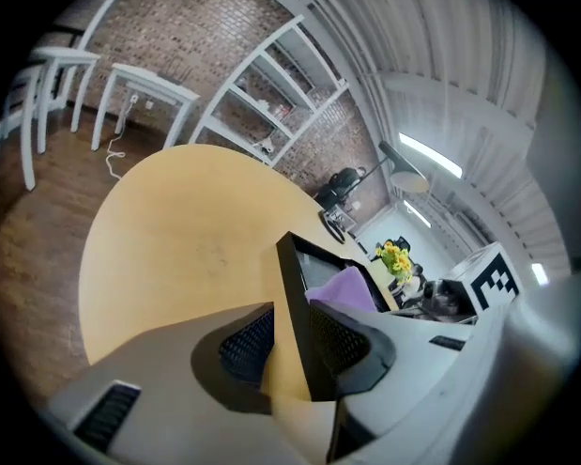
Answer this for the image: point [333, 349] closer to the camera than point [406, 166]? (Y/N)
Y
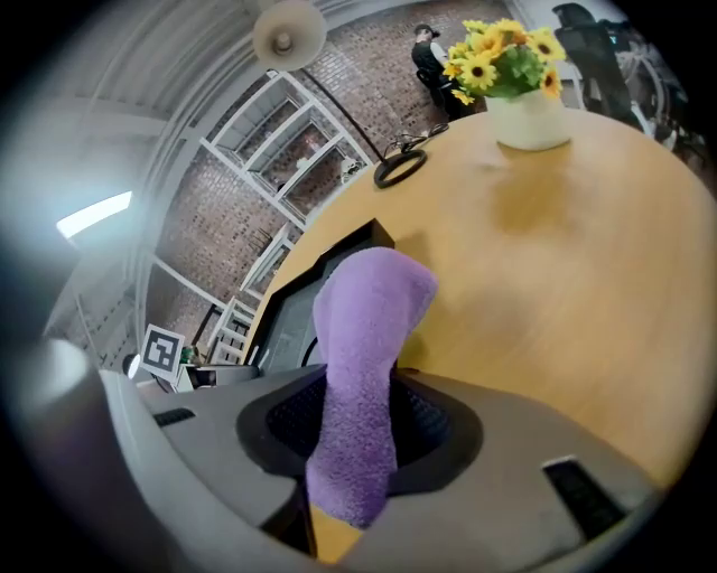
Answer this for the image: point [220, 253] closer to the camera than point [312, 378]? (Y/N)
N
